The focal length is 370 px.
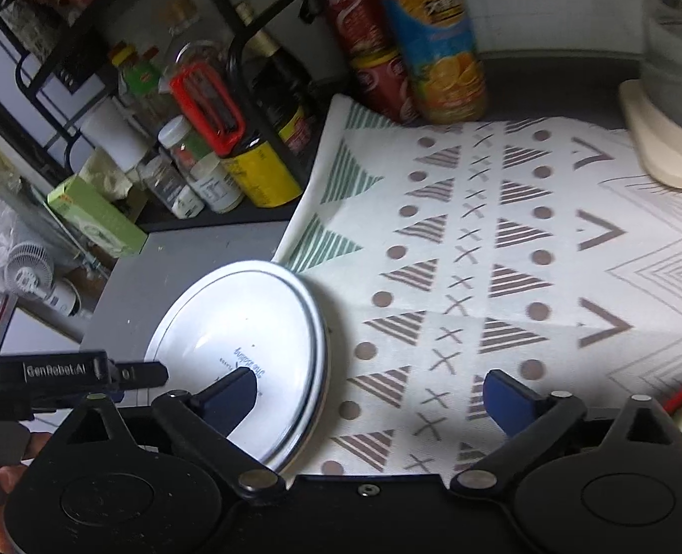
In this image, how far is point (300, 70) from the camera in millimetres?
363

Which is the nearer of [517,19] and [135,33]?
[517,19]

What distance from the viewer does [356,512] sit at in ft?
0.162

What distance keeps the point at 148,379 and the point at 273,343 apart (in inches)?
4.15

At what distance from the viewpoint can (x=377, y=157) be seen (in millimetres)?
370

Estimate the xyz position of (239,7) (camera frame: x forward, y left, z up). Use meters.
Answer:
(0.287, 0.106, 0.266)

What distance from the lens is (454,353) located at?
9.44 inches

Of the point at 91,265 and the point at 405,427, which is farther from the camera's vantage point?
the point at 91,265

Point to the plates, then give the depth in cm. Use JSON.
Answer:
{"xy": [248, 348], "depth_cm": 29.5}

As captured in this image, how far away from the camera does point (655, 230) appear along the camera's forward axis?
211 millimetres

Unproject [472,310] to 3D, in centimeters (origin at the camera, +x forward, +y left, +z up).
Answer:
(25.0, -9.3, -2.3)

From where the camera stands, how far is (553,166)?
27.9 centimetres

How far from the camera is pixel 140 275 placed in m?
0.484

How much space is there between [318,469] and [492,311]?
16.7 centimetres

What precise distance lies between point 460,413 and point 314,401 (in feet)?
0.307

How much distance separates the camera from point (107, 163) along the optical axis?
0.511 m

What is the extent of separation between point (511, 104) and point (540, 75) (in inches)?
2.20

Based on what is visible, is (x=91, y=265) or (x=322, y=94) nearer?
(x=322, y=94)

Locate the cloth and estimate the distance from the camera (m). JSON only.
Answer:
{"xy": [534, 253], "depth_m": 0.252}
